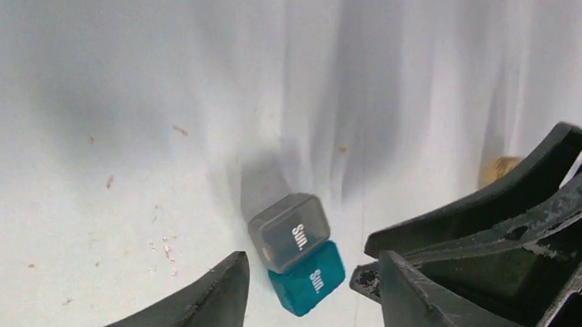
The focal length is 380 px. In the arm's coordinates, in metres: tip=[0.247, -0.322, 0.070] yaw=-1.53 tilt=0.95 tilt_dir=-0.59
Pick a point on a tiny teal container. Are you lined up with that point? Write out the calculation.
Tiny teal container: at (305, 284)
Going straight down, the gripper lands at: (234, 237)
Gap right in the image ~ 0.029 m
Gap up in the image ~ -0.026 m
Image right, in the arm's axes = (cos(yaw), sin(yaw)) = (cos(-1.53), sin(-1.53)) = (0.041, -0.999)
Image up, in the arm's axes = (-sin(yaw), cos(yaw)) = (0.999, 0.041)
Move = gap right * image right + gap up * image up = 0.029 * (0.041, -0.999) + (-0.026) * (0.999, 0.041) = (-0.025, -0.030) m
Target = tip + move = (0.247, -0.322) + (-0.025, -0.030) = (0.222, -0.352) m
Distance to move = sqrt((-0.025)**2 + (-0.030)**2) = 0.039 m
Lined up (within 0.02 m)? 0.039 >= 0.02, so no
